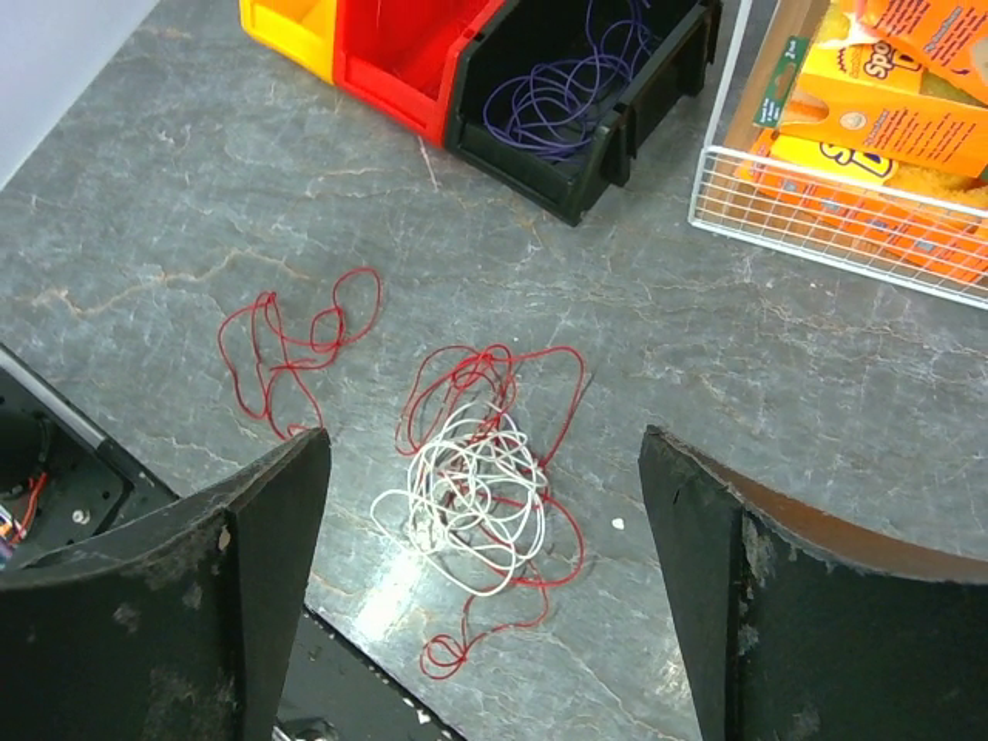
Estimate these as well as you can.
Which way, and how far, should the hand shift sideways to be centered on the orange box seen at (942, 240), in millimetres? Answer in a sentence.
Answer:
Seen from the wrist camera, the orange box seen at (942, 240) is offset from the fingertips by 249 millimetres to the right.
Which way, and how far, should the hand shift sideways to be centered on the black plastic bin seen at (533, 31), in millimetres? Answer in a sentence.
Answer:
Seen from the wrist camera, the black plastic bin seen at (533, 31) is offset from the fingertips by 37 millimetres to the right.
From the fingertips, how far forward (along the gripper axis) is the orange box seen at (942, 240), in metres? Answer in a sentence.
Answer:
The forward distance from the fingertips along the tool axis to the orange box seen at (942, 240) is 0.177 metres.
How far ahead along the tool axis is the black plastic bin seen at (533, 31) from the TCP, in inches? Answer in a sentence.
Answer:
Looking down the gripper's axis, the fingertips are behind the black plastic bin seen at (533, 31) by 14.6 inches.
